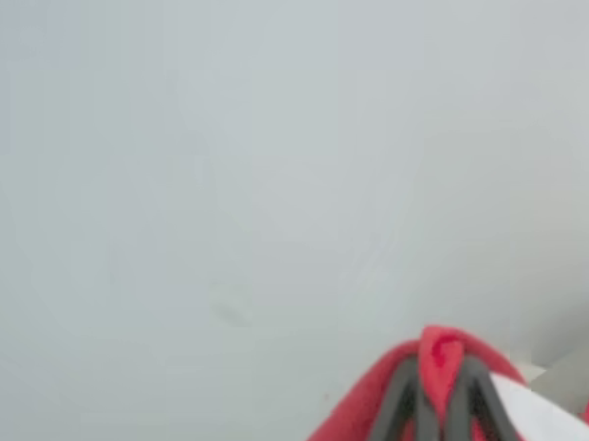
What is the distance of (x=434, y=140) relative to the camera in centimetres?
83.4

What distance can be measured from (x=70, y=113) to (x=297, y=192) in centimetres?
23.4

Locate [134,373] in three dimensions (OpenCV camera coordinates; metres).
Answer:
(-0.143, 0.140, 0.613)

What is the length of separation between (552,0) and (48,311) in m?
0.80

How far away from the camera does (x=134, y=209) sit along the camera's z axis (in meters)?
0.60

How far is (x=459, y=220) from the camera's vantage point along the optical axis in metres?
0.89

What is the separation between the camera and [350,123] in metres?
0.74

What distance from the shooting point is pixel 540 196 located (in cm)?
101.2

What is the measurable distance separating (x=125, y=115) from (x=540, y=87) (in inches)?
25.29

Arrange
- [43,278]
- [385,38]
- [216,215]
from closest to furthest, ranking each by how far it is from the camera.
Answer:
[43,278] < [216,215] < [385,38]

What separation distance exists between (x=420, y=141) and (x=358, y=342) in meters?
0.26

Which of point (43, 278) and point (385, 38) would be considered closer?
point (43, 278)

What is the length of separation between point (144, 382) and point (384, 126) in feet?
1.27

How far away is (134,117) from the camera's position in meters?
0.59

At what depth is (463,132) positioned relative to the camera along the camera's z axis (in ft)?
2.86

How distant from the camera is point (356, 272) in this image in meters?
0.78

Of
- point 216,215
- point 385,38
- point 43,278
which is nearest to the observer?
point 43,278

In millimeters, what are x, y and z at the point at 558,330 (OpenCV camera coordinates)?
(480, 196, 1123)

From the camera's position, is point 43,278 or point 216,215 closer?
point 43,278

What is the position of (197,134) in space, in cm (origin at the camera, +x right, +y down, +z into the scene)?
(-8.3, -7.4, 62.9)

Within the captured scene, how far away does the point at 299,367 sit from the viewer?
2.434 feet

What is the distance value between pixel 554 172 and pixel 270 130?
0.57 m
